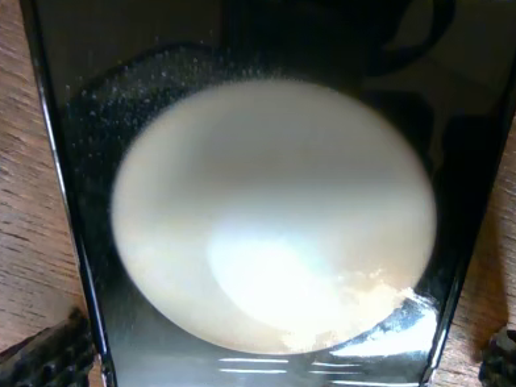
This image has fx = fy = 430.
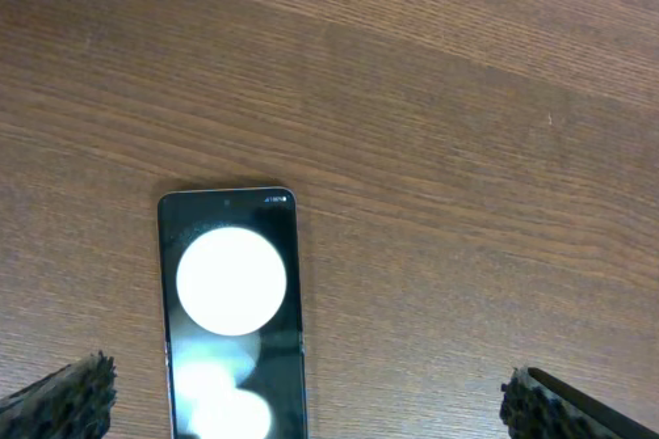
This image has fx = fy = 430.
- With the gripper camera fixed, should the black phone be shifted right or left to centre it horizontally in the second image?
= right
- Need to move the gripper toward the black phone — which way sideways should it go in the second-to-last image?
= right
